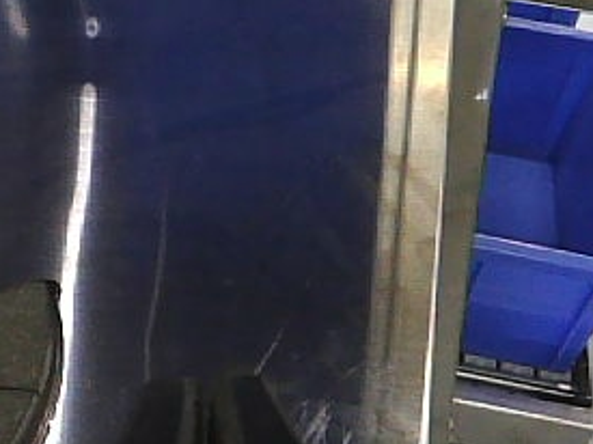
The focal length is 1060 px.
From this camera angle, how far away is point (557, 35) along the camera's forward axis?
3.895 ft

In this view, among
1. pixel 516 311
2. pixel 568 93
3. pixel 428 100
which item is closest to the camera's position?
pixel 428 100

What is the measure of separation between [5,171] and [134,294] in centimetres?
9.7

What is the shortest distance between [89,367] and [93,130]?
5.31 inches

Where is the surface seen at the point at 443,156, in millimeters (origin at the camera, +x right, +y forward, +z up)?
(62, 462, 28)

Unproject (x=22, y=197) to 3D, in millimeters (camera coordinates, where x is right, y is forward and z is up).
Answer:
(-117, 446, 10)

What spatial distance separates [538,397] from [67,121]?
0.712 meters

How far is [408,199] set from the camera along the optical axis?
0.442 metres

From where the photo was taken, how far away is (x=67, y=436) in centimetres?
36.3

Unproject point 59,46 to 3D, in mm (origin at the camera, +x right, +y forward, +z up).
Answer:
(-119, 523, 88)

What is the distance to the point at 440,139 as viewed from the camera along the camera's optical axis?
0.469 metres

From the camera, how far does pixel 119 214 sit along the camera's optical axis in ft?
1.438

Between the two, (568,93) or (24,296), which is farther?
(568,93)

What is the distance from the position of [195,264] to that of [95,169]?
0.074 metres

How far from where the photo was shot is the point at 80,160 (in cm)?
46.2

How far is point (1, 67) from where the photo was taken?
0.511 metres

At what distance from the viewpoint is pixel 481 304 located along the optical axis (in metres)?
1.053

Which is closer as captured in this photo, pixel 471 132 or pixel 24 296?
pixel 24 296

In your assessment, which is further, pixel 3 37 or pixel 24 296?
pixel 3 37

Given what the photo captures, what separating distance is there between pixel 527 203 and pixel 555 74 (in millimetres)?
149

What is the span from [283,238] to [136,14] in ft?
0.585

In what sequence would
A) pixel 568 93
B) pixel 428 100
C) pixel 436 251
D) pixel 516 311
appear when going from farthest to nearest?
pixel 568 93, pixel 516 311, pixel 428 100, pixel 436 251

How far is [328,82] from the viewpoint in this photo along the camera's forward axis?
49.7 centimetres
